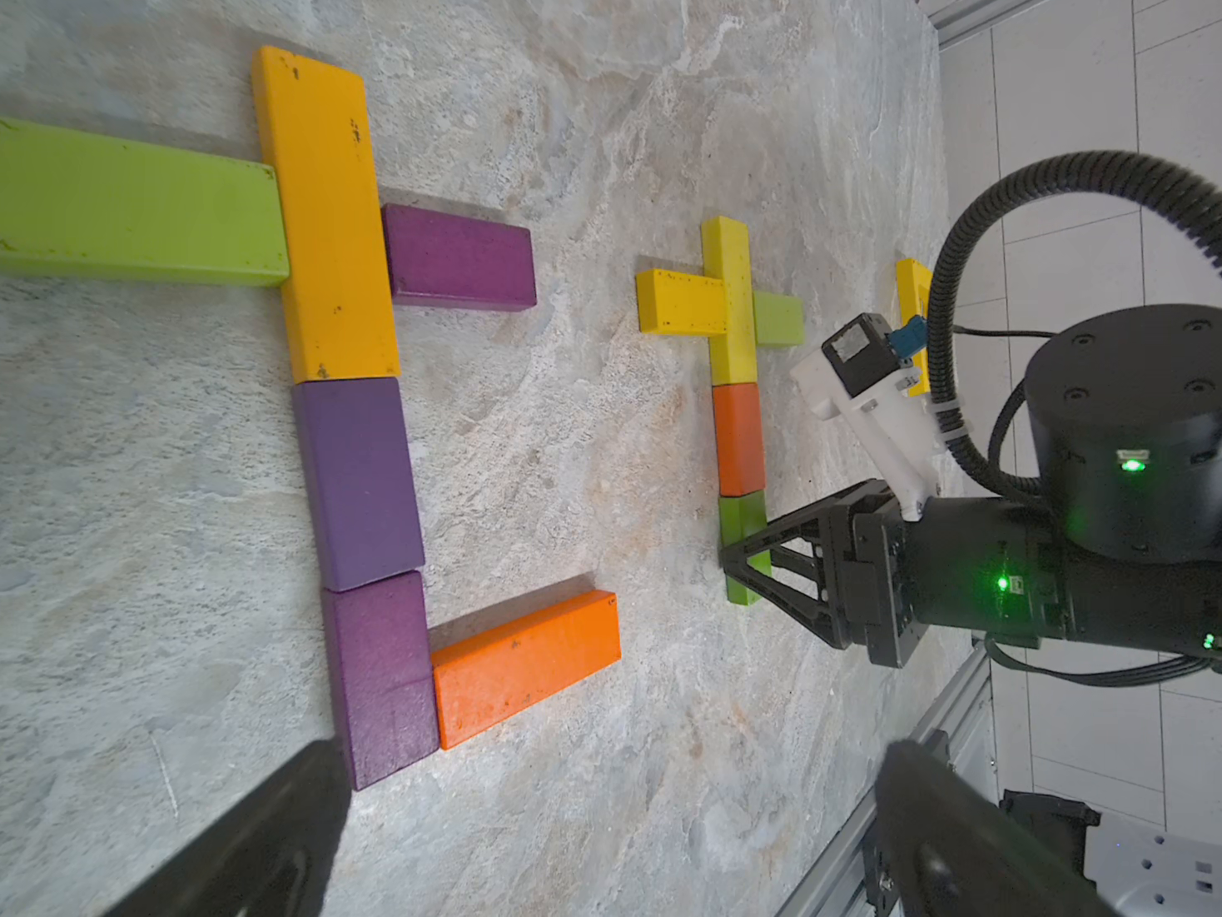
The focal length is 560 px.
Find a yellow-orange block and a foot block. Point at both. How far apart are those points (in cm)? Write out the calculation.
Yellow-orange block: at (308, 96), depth ~ 16.5 cm
Foot block: at (530, 658), depth ~ 21.5 cm
Difference across the image ~ 18.3 cm
Depth difference = 21.5 - 16.5 = 5.0 cm
Distance = sqrt(difference across the image**2 + depth difference**2) = sqrt(18.3**2 + 5.0**2) = 19.0 cm
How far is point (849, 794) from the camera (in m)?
0.434
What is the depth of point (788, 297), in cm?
36.4
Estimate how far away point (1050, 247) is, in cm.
66.1
